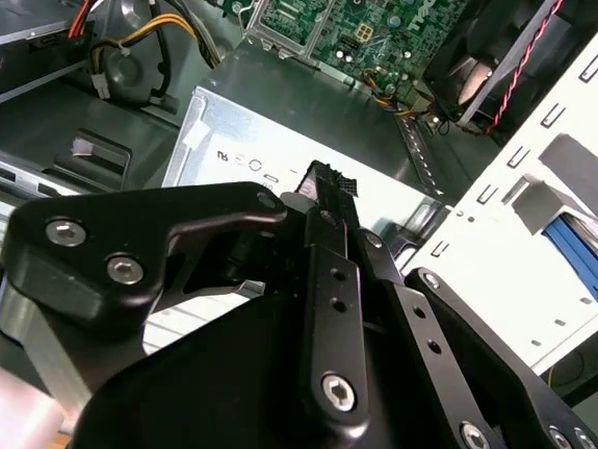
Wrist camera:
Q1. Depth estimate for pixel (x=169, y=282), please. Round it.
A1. I'd say 9 centimeters.

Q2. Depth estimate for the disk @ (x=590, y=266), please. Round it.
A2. I'd say 30 centimeters.

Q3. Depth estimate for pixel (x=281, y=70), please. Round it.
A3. I'd say 27 centimeters.

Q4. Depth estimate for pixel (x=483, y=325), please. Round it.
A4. I'd say 11 centimeters.

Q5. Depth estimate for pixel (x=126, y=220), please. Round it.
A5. I'd say 8 centimeters.

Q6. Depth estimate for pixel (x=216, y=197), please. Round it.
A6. I'd say 10 centimeters.

